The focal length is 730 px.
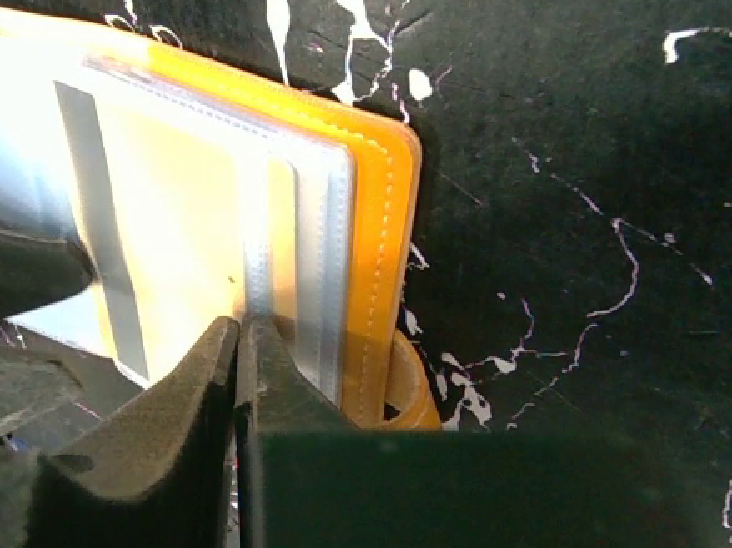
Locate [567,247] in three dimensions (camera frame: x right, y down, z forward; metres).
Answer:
(0.029, -0.004, 0.111)

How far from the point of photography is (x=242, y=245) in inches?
5.54

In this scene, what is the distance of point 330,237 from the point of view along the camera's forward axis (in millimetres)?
128

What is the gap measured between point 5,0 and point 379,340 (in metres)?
0.11

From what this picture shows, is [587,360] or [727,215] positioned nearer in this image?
[727,215]

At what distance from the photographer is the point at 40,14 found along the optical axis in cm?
14.8

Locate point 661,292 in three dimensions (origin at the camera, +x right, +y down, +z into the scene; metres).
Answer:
(0.041, 0.002, 0.107)

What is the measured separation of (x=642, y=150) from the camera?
97 millimetres

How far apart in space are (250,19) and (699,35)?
68 mm

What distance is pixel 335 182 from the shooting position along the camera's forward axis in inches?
4.76

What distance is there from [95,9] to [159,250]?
2.06 inches

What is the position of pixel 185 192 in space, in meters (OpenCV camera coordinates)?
(-0.036, -0.016, 0.141)

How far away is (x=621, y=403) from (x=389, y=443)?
3.81 inches

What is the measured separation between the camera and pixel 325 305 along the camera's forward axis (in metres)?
0.14

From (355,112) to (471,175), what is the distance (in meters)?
0.02

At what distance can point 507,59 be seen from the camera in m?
0.10

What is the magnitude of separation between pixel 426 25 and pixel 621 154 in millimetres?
32

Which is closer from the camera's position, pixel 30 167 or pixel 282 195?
pixel 282 195

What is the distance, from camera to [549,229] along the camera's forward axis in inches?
4.37

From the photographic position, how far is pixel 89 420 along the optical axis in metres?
0.26

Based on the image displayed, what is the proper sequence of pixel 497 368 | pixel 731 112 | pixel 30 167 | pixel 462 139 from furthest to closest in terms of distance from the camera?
pixel 30 167 → pixel 497 368 → pixel 462 139 → pixel 731 112

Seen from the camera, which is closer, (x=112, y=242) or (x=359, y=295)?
(x=359, y=295)

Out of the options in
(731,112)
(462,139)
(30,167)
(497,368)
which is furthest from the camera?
(30,167)
